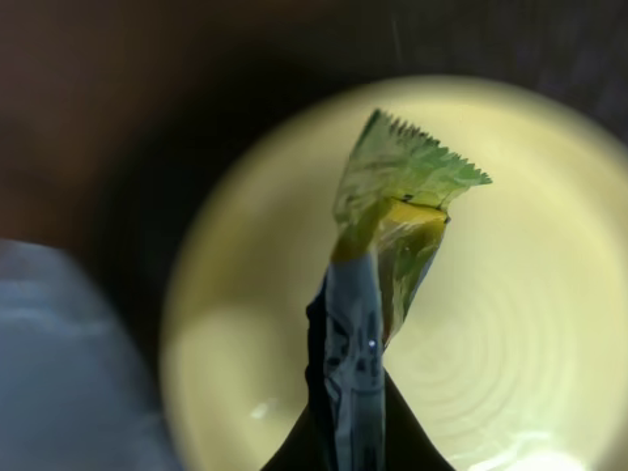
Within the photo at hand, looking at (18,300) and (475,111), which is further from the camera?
(18,300)

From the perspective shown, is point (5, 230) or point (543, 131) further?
point (5, 230)

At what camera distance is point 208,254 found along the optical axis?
0.164m

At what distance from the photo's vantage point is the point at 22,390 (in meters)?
0.192

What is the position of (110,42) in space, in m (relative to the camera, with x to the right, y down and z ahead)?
(-0.090, -0.086, 0.198)

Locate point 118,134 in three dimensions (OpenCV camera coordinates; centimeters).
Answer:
(-8.5, -4.4, 19.4)

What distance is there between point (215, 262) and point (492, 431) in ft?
0.414

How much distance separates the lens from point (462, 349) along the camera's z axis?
0.163m

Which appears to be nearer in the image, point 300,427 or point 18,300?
point 300,427

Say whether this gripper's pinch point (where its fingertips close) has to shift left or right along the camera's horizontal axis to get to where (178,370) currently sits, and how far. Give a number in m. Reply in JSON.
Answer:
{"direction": "left", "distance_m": 0.058}

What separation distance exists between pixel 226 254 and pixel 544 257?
0.124 m

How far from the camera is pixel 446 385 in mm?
164

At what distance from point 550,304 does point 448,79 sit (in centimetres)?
10.0

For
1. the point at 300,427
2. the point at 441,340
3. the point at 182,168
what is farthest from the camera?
the point at 182,168

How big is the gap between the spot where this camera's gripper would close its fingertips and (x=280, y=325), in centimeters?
8.4

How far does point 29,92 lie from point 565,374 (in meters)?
0.259

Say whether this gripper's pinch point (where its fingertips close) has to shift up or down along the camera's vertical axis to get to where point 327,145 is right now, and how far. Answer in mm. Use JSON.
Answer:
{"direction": "up", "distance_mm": 69}

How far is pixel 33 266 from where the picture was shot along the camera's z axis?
19.4 cm

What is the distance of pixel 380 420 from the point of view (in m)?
0.066

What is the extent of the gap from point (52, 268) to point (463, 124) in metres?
0.181

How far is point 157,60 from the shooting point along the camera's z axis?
0.635 feet

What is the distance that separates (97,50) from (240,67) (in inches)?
2.63

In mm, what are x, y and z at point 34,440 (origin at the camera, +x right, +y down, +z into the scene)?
(-118, 87, 190)

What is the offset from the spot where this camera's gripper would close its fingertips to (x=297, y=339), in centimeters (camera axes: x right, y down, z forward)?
(-1.4, 0.9, 8.1)

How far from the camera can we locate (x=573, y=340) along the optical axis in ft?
0.509

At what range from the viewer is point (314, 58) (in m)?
0.181

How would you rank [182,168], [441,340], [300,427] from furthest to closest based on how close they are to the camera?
[182,168]
[441,340]
[300,427]
